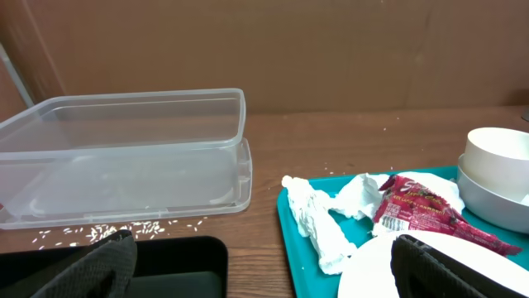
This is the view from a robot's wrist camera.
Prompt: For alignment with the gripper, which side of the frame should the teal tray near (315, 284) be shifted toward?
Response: left

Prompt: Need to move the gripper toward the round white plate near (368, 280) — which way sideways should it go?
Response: right

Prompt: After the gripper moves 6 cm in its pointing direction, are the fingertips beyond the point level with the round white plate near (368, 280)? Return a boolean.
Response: false

